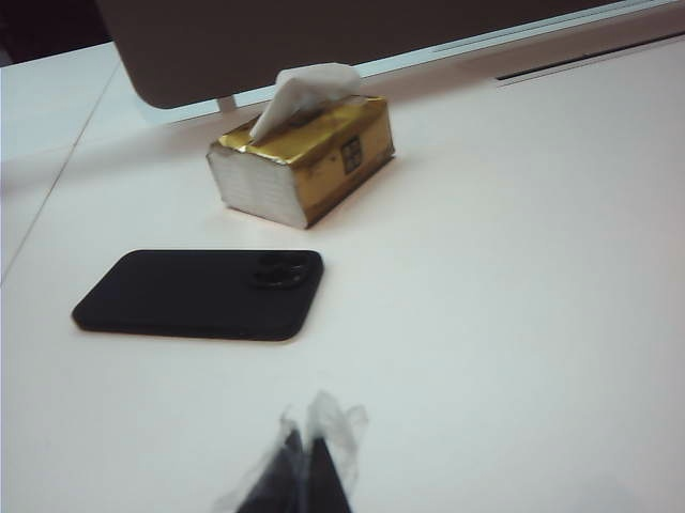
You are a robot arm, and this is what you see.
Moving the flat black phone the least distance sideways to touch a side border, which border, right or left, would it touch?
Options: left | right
left
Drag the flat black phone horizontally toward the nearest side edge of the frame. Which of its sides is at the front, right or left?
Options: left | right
left
